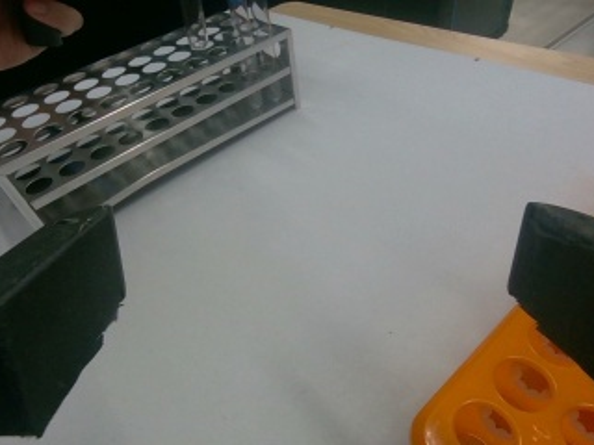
I want the depth gap: how far behind the surface at x=477, y=399 is the surface at x=472, y=30? Answer in inches.
Answer:
58.0 in.
How far away does the surface at x=212, y=316 sit from the point where this was shot? Answer in inches.
Answer:
8.9 in.
Order the surface at x=125, y=323 and the surface at x=570, y=145 by distance to the camera: which is closest?
Answer:
The surface at x=125, y=323.
Quick sanity check: the surface at x=225, y=156 more than 8.2 in out from the camera? Yes or no?
Answer:
Yes.
Estimate depth: the surface at x=219, y=62. Answer in inches.
Answer:
11.9 in.
Distance of the surface at x=472, y=30 relative to the surface at x=477, y=399? Answer in inches.
Answer:
71.0 in.
